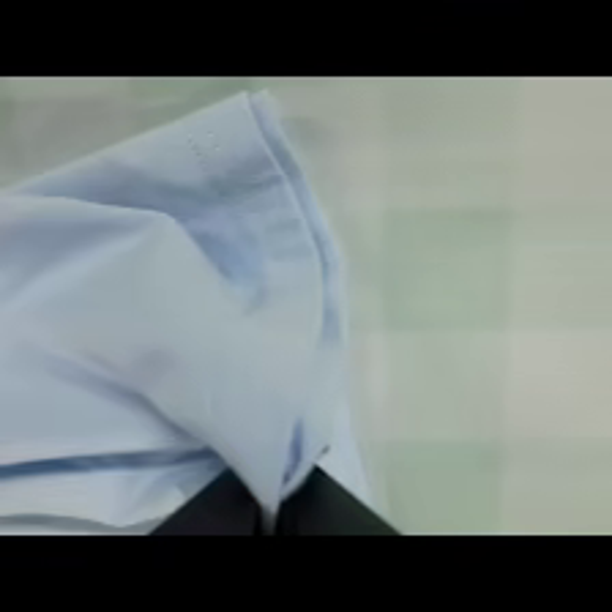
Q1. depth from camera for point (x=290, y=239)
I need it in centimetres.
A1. 22.1 centimetres

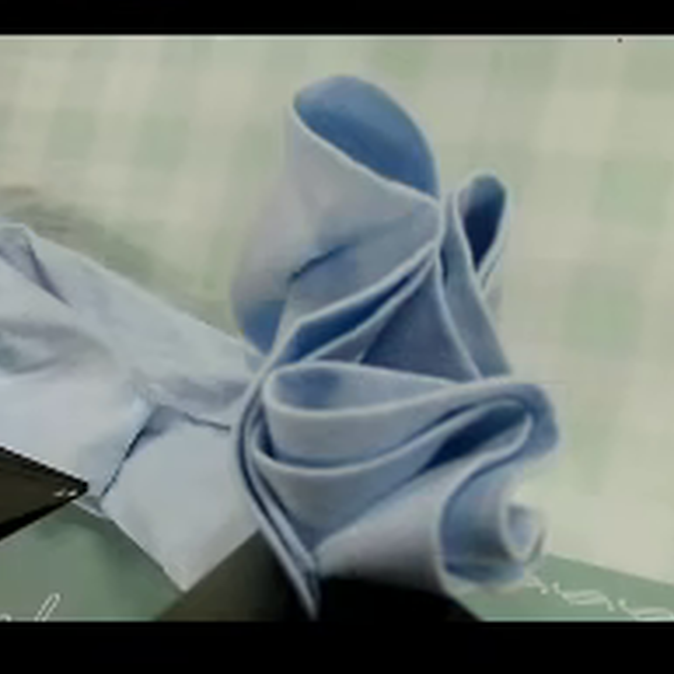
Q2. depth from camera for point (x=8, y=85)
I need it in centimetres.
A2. 62.3 centimetres

